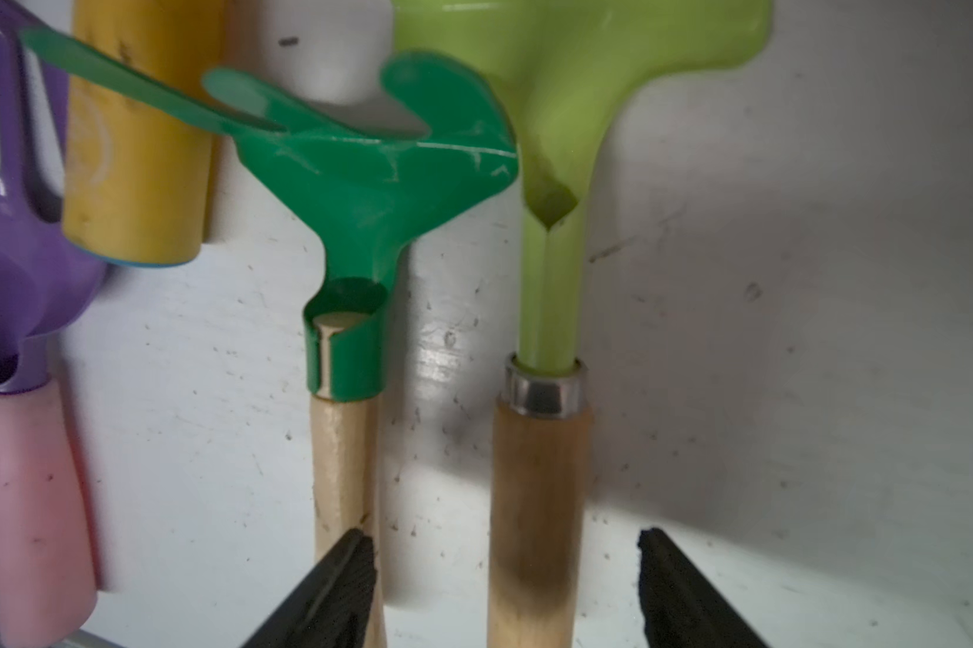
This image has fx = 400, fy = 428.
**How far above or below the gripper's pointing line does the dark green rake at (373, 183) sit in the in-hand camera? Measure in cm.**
To line the gripper up with the dark green rake at (373, 183) in its own frame, it must move 7.5 cm up.

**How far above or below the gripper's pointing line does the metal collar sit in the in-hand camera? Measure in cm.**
To line the gripper up with the metal collar in its own frame, it must move 3.7 cm up.

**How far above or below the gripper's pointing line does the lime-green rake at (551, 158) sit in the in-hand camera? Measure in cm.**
To line the gripper up with the lime-green rake at (551, 158) in its own frame, it must move 8.0 cm up.

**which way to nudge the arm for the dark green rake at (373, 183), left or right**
To reach the dark green rake at (373, 183), the hand has to go left.

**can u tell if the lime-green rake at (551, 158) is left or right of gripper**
To reach the lime-green rake at (551, 158), the hand has to go right.

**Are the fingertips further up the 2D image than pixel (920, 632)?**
Yes.

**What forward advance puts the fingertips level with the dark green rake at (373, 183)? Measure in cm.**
The approach depth from the fingertips to the dark green rake at (373, 183) is about 2.9 cm.

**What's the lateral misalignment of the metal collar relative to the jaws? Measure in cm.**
Taken left-right from the claw, the metal collar is located 1.0 cm to the right.

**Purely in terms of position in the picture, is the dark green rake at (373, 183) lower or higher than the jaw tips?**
The dark green rake at (373, 183) is higher in the picture.

